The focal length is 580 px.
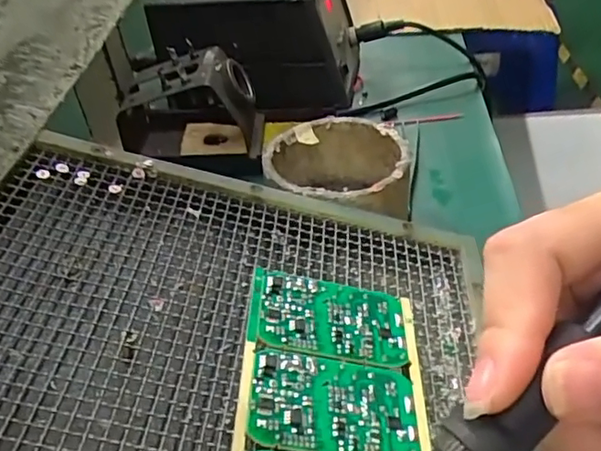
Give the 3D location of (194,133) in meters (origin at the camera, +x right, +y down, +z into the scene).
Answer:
(-0.085, -0.073, 0.466)

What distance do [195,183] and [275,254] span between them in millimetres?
58

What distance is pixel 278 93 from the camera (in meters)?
0.499

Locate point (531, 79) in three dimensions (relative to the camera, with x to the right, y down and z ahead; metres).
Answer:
(0.493, -0.311, 1.249)

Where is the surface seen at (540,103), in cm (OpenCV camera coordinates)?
(53.4, -27.2, 130.1)

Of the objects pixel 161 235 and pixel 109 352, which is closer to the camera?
pixel 109 352

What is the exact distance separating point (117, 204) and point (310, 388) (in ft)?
0.446

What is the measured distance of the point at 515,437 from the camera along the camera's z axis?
5.81 inches

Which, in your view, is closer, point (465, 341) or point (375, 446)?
point (375, 446)

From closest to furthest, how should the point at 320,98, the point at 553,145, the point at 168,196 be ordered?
the point at 168,196
the point at 320,98
the point at 553,145

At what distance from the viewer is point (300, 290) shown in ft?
0.799

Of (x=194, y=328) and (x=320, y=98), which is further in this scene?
(x=320, y=98)

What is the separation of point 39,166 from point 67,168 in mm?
13

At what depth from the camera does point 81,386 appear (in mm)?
212

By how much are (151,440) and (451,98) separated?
1.335 feet

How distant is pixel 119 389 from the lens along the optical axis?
21.5 cm

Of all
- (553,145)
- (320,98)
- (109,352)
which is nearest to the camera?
(109,352)

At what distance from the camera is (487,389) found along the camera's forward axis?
0.147 metres

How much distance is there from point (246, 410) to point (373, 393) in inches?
1.90

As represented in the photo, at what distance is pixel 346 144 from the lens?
0.396 meters

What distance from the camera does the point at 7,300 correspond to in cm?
23.0

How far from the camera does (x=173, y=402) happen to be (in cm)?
21.7

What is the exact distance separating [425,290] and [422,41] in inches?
14.46
